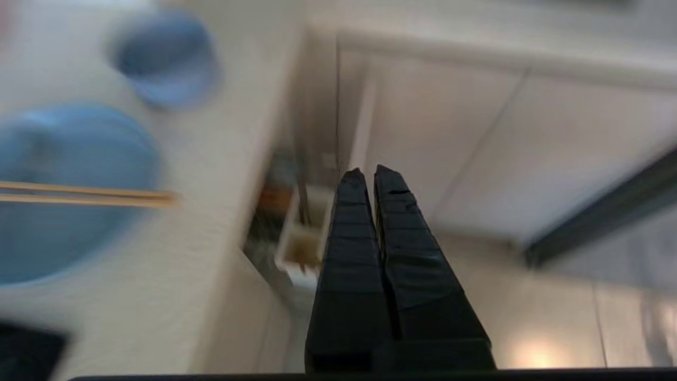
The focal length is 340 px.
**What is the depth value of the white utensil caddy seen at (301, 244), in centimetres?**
Somewhere near 65.5 centimetres.

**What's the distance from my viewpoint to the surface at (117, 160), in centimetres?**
35.0 centimetres, roughly.

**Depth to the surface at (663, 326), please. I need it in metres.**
1.044 metres from the camera.

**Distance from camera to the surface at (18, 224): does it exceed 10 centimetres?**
yes

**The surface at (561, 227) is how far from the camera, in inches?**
I'd say 38.3 inches.

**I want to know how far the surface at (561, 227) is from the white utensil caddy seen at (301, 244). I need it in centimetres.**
It comes to 77.9 centimetres.

